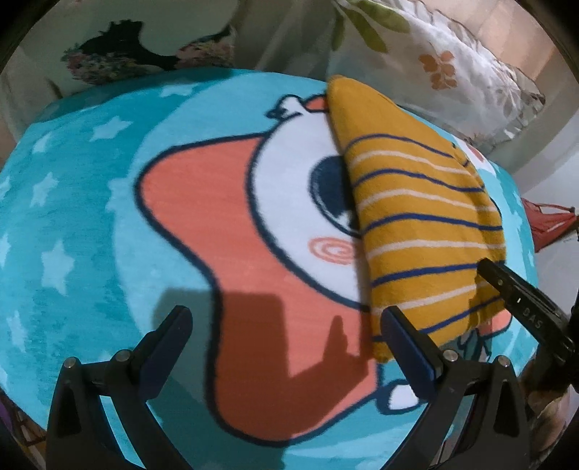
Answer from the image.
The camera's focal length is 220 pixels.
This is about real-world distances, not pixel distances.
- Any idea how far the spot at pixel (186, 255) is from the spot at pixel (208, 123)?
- The distance separating the spot at pixel (186, 255) and the spot at pixel (208, 123) is roughly 14 cm.
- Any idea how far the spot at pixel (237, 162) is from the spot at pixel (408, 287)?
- The distance separating the spot at pixel (237, 162) and the spot at pixel (408, 287) is roughly 17 cm.
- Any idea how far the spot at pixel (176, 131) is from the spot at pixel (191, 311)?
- The distance separating the spot at pixel (176, 131) and the spot at pixel (191, 311) is roughly 18 cm.
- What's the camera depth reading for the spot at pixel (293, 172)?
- Along the camera's viewing axis, the spot at pixel (293, 172) is 19 cm out.
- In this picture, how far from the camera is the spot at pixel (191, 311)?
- The image puts the spot at pixel (191, 311) at a depth of 14 cm.
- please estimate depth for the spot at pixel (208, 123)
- Looking through the camera, the spot at pixel (208, 123) is about 20 cm away.
